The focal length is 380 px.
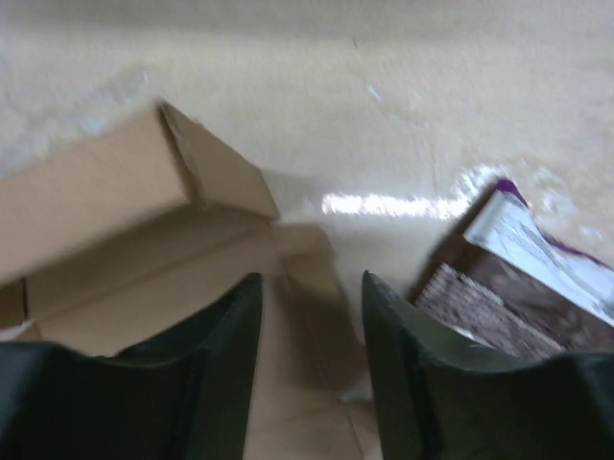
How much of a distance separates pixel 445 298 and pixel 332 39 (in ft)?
0.390

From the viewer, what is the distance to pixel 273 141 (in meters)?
0.166

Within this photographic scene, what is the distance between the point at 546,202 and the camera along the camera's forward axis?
152 millimetres

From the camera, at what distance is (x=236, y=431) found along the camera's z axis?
101mm

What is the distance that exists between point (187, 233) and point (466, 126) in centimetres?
12.9

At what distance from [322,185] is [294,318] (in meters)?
0.059

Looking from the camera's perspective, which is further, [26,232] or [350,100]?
[350,100]

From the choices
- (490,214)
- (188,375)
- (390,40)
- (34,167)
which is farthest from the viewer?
(390,40)

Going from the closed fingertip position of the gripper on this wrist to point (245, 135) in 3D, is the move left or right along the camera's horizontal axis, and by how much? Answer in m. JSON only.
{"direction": "left", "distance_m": 0.030}

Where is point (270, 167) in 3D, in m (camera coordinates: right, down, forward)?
(-0.020, -0.030, 0.166)

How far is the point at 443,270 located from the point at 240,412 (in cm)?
8.7

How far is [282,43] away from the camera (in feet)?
0.546

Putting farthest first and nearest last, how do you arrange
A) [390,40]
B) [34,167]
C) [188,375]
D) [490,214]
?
[390,40] > [490,214] > [34,167] > [188,375]

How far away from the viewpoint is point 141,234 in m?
0.172

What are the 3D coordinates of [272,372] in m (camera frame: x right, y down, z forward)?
(-0.018, 0.059, 0.164)

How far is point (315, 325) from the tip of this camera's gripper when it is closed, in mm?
24

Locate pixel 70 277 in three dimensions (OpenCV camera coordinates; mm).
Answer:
(-115, 20, 176)

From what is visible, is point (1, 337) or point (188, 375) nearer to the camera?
point (188, 375)

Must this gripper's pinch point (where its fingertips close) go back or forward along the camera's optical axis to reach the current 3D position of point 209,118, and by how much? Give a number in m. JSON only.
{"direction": "forward", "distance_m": 0.020}

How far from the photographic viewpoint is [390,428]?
0.313ft

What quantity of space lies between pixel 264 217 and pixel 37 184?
7.7 centimetres

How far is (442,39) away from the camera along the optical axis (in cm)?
15.8

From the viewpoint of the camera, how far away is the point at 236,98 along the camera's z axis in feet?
0.553

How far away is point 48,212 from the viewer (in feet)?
0.284

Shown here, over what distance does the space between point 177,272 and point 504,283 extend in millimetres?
134

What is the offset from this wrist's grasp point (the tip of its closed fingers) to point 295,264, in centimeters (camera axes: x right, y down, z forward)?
(-0.7, -0.5, 1.4)

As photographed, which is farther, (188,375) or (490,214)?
(490,214)
